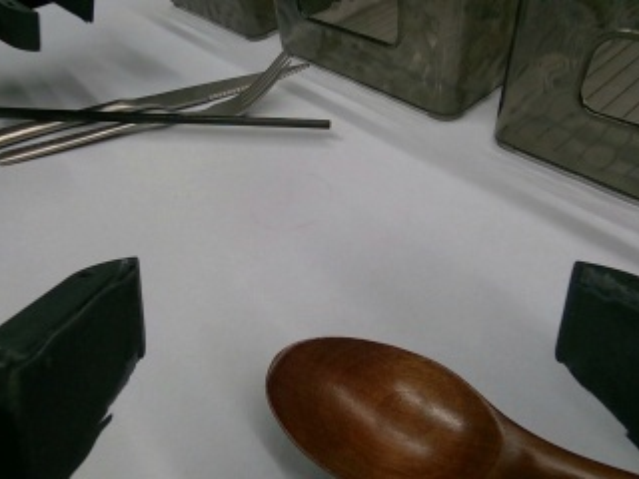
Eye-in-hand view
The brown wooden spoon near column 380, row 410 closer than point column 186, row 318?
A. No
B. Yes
B.
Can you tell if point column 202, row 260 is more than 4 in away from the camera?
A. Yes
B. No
A.
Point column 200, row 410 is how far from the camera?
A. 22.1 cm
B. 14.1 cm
B.
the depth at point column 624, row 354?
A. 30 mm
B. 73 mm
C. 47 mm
B.
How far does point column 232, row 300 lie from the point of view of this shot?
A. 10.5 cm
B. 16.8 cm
B.
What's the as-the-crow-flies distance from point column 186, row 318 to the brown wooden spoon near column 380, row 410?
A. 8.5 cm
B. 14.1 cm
A.
